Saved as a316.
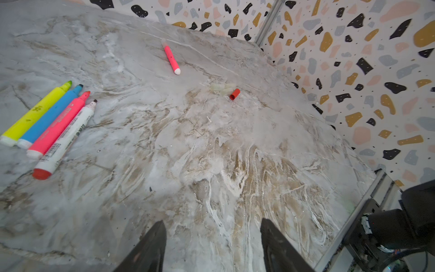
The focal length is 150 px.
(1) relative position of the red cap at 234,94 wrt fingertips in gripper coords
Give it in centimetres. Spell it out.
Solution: right six centimetres, up one centimetre, forward thirty-six centimetres
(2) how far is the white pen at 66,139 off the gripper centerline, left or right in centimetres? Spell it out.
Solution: left nineteen centimetres
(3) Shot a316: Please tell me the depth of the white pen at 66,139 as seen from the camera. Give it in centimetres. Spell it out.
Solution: twenty centimetres
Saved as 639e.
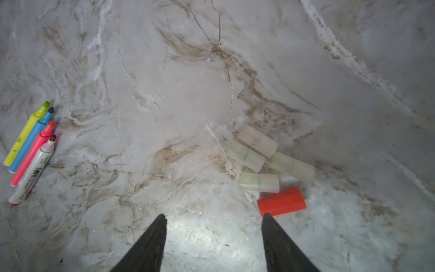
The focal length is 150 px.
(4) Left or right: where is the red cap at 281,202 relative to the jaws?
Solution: right
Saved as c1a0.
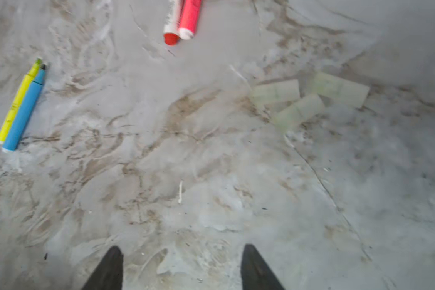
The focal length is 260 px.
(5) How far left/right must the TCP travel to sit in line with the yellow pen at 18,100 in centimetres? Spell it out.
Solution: left twenty-two centimetres
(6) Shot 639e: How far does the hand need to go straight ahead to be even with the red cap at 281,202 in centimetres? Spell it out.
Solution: three centimetres
